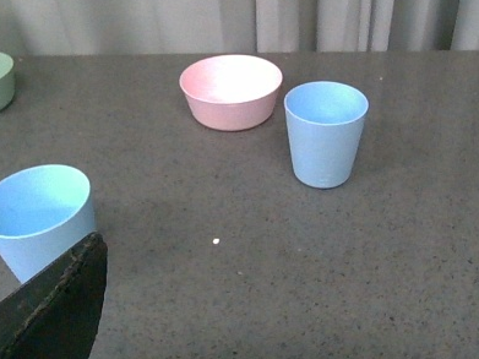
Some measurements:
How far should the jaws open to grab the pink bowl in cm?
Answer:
11.3 cm
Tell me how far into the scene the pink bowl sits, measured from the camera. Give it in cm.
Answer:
62.9 cm
